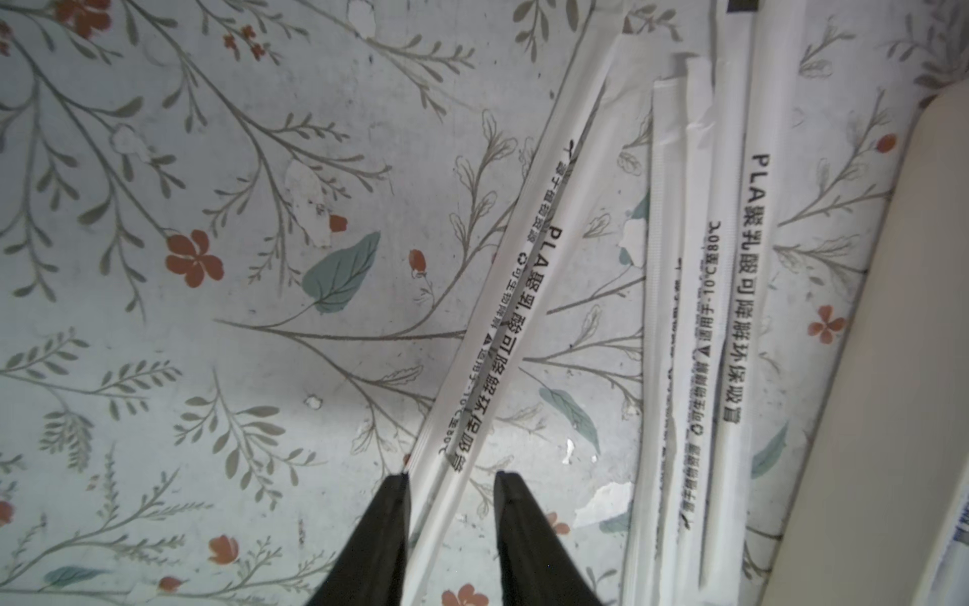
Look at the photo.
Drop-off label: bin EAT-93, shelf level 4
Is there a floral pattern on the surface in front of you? Yes, there is.
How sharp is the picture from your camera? The picture is somewhat soft and blurry.
How should I move — left/right, up/down — so the gripper aims at the slanted straw at pixel (531, 299)? (in inches) Return JSON. Count right and down as positive. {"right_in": 1.0, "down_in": -1.4}
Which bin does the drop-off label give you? The label gives bin EAT-93.
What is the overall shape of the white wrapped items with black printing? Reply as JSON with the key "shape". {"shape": "long and thin"}
How much does the wrist need to advance for the fingertips to be even with the slanted straw at pixel (531, 299)? (in inches) Return JSON. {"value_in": 1.7}
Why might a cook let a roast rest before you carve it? Resting lets the juices settle back into the meat so that it stays moist when carved.
